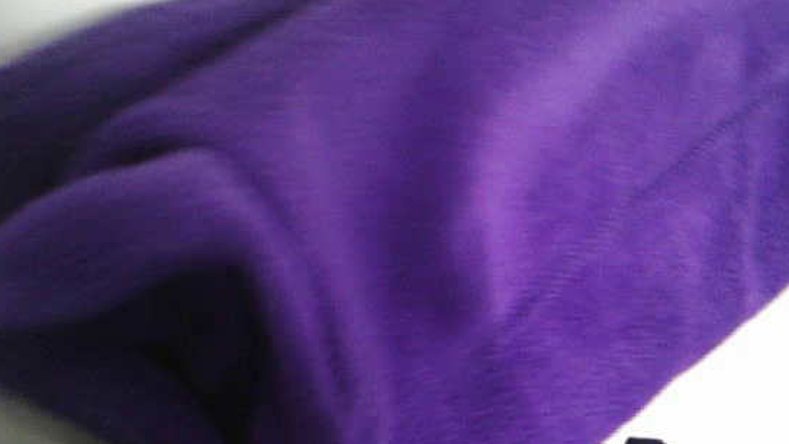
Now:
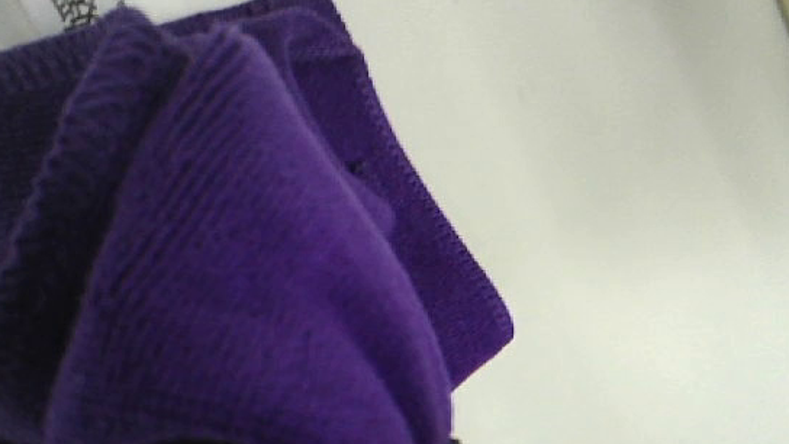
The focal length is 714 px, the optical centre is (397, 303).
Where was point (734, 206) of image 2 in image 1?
out of view
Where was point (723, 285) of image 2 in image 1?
out of view
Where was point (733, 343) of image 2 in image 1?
out of view
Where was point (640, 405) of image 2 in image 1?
out of view
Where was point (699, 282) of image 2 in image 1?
out of view
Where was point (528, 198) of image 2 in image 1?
out of view
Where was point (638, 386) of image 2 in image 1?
out of view
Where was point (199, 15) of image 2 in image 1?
out of view
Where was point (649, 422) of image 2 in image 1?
out of view
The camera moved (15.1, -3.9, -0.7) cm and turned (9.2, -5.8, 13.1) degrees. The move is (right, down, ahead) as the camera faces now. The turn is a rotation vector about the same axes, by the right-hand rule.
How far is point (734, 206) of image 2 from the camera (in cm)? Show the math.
Match in image 1: out of view, so can't triangulate
Depth by eye: about 30.6 cm
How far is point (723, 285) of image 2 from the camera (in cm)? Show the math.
Match in image 1: out of view, so can't triangulate
Depth by eye: about 30.0 cm
